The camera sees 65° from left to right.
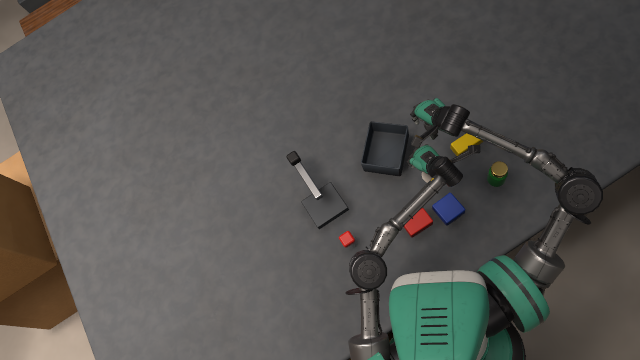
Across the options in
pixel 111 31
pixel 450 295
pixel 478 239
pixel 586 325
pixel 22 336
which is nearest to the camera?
pixel 450 295

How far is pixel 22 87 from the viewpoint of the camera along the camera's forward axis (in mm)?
2334

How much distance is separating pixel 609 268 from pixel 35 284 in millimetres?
2586

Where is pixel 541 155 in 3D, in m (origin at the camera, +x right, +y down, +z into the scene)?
(0.518, -0.057, 1.167)

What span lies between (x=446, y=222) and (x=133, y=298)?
116.3cm

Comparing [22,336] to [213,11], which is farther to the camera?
[22,336]

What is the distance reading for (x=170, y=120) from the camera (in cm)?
208.8

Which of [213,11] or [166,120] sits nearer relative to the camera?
[166,120]

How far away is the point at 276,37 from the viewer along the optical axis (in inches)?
83.46

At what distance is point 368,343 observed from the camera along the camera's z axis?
123.7 cm

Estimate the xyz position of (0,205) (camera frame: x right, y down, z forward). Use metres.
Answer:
(-1.321, 0.105, 2.064)

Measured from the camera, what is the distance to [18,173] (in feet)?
7.933

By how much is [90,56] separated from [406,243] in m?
1.682

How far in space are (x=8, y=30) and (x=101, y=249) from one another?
100.00 inches

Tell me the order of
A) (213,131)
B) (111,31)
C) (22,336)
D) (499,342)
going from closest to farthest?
1. (499,342)
2. (213,131)
3. (111,31)
4. (22,336)

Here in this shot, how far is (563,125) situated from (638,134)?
0.230 metres

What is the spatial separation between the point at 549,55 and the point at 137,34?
175.5 centimetres

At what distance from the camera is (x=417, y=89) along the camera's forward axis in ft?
6.212

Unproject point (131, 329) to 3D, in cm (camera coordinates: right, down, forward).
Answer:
(-68.1, 54.0, 180.5)

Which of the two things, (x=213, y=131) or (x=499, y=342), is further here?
(x=213, y=131)

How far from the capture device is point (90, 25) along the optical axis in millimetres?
2379

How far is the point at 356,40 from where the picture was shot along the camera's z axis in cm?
202.8

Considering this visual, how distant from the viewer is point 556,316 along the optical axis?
2202 millimetres
